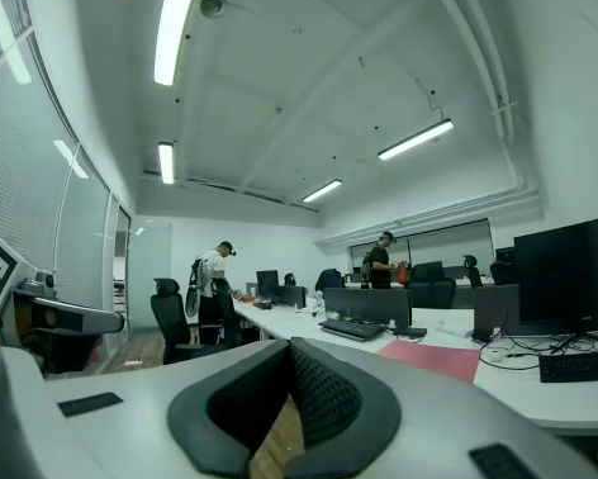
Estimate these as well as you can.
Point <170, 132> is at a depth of 2.77 m.
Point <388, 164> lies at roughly 3.76 m from the camera.
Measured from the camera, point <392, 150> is 2.54 m away.
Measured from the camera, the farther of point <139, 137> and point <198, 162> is point <198, 162>.
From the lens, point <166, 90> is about 1.98 m away.
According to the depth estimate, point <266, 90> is 2.23 m from the camera.
